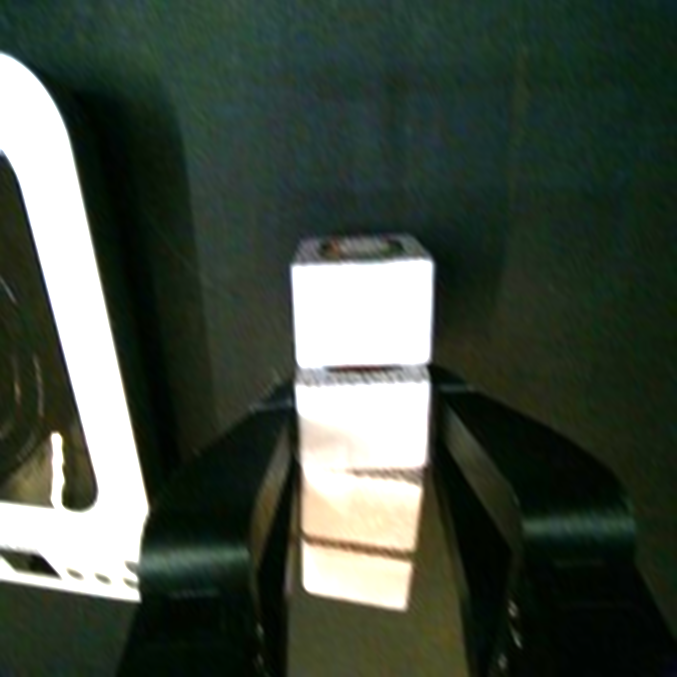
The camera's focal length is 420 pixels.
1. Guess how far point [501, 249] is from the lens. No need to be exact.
14 centimetres
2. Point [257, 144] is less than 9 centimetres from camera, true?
no
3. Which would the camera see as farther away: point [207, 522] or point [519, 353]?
point [519, 353]
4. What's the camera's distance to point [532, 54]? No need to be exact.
12 centimetres
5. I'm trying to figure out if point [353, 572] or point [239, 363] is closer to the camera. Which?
point [353, 572]
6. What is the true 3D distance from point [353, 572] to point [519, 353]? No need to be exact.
8 centimetres
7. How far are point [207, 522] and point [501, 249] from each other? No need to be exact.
12 centimetres
